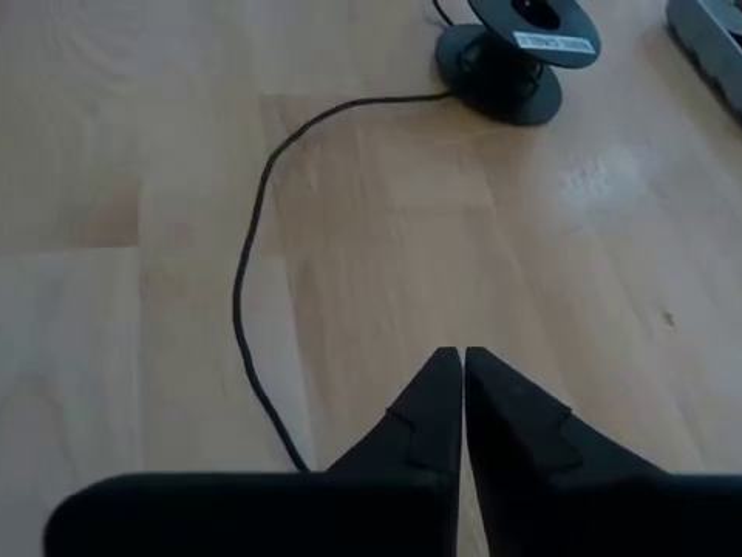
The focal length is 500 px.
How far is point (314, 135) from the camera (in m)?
0.196
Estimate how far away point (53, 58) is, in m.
0.179
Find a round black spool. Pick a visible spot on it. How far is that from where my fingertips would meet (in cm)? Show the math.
Where the fingertips would meet: pixel (464, 368), depth ≈ 10.9 cm
Round black spool: pixel (521, 37), depth ≈ 20.2 cm
Forward = object depth - fingertip depth = 20.2 - 10.9 = 9.3 cm
Right of the fingertips ≈ 3.3 cm
Down from the fingertips ≈ -11.7 cm
Total distance = sqrt(forward^2 + right^2 + down^2) = sqrt(9.3^2 + 3.3^2 + (-11.7)^2) = 15.3 cm
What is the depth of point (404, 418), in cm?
7.1
